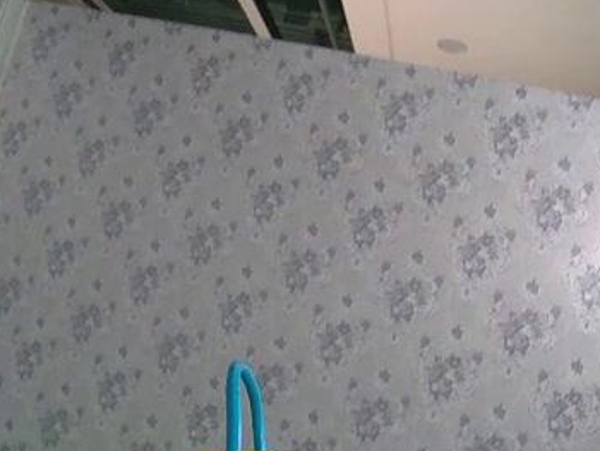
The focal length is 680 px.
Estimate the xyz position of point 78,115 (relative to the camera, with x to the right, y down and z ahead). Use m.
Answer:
(-0.278, -0.138, 0.819)

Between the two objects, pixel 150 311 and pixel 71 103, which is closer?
pixel 150 311

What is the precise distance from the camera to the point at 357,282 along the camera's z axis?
73.3 centimetres

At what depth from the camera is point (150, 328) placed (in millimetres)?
763

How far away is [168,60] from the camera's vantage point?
0.806 meters

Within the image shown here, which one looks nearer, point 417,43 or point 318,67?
point 318,67

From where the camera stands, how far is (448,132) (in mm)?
740

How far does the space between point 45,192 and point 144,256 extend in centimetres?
15.9

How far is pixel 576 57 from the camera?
2.942 m

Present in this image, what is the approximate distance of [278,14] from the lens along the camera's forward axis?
3.614 m

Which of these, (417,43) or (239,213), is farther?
(417,43)

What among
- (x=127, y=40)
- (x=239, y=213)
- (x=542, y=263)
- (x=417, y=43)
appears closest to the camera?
(x=542, y=263)

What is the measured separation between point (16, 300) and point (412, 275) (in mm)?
473

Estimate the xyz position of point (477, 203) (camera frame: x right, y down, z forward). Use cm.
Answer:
(18.2, -2.3, 72.6)

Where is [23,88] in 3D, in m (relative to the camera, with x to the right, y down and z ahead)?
(-0.358, -0.178, 0.838)

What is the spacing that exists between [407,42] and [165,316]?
8.974 feet

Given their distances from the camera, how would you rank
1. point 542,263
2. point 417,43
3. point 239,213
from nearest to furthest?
point 542,263 < point 239,213 < point 417,43

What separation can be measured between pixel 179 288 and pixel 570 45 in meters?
2.551

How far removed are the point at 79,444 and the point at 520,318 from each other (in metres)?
0.506

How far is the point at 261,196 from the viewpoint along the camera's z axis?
76.4 cm

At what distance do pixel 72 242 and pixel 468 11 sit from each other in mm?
2386

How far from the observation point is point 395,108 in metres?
0.753

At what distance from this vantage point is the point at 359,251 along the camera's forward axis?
0.738m
